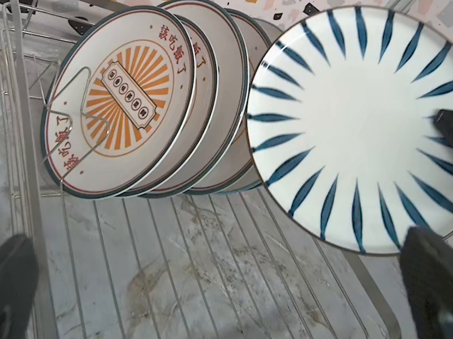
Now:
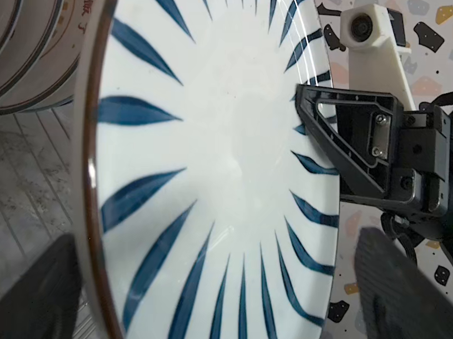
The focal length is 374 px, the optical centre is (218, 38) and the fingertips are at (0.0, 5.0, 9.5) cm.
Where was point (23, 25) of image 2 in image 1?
[217, 117]
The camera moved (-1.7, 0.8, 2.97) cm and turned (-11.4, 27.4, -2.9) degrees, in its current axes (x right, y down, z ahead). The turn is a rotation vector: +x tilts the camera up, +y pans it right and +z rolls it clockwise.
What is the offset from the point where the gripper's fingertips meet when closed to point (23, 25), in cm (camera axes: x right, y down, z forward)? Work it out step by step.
In image 1: (217, 117)
Lens distortion: small, but non-square pixels can throw off triangulation
Estimated depth ≈ 27.4 cm
Right of the camera = (x − centre x) × depth / focal length = (23 − 218) × 27.4 / 374 = -14.3 cm
Down from the camera = (y − centre y) × depth / focal length = (25 − 38) × 27.4 / 374 = -1.0 cm
Offset = (right, down, depth) − fingertips = (-14.3, -1.0, 27.4) − (0.0, 5.0, 9.5) = (-14.3, -6.0, 17.9) cm
Is that point where the fingertips would close? no
